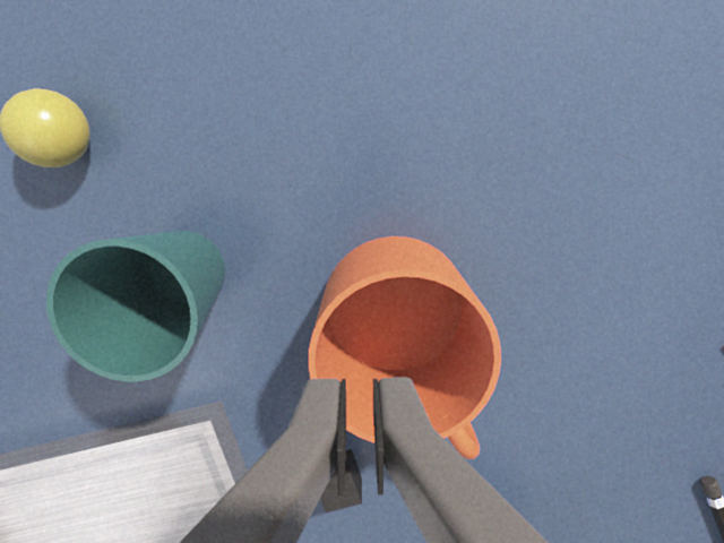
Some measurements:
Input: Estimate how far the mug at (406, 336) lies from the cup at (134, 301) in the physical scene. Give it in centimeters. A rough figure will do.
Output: 16 cm
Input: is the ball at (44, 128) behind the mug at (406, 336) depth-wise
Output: No
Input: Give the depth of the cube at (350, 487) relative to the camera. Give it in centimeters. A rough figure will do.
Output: 30 cm
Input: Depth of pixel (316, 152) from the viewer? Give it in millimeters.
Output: 274 mm
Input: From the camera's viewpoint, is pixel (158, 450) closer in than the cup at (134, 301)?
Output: No
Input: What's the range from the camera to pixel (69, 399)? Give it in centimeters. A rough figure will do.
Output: 32 cm
